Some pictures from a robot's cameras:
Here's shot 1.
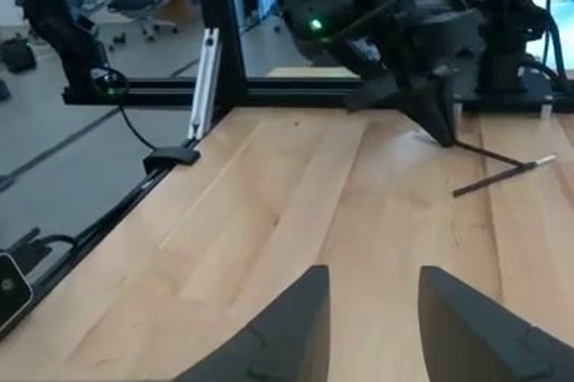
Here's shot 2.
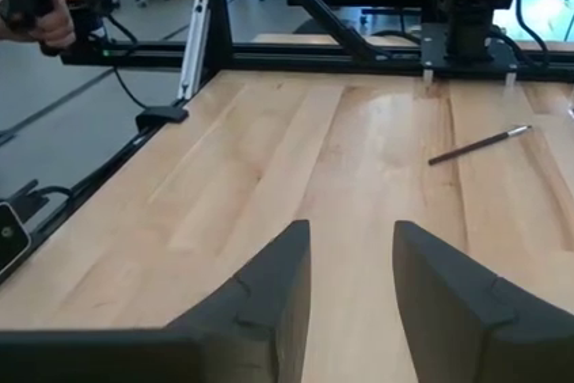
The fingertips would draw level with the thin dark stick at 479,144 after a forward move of 34 centimeters.
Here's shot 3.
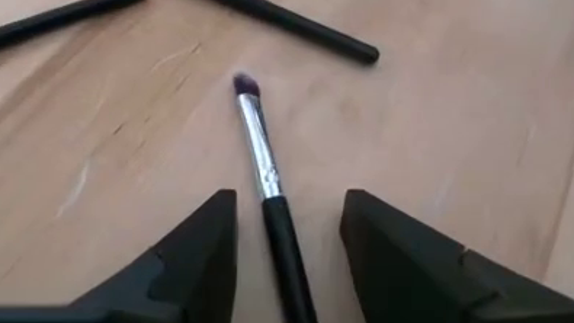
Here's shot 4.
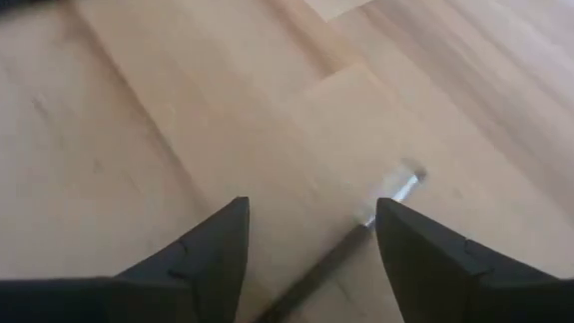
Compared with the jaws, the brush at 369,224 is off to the right.
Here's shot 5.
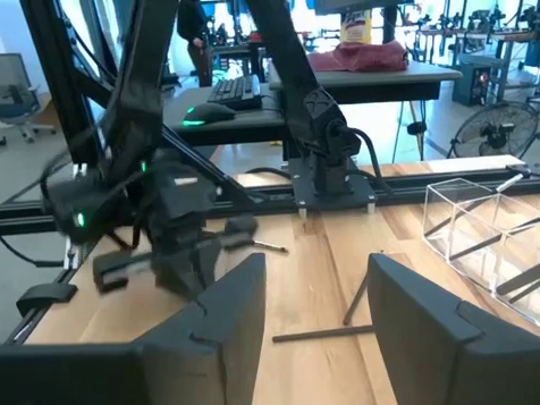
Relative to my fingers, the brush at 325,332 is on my right.
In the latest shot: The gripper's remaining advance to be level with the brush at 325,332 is 20 centimeters.
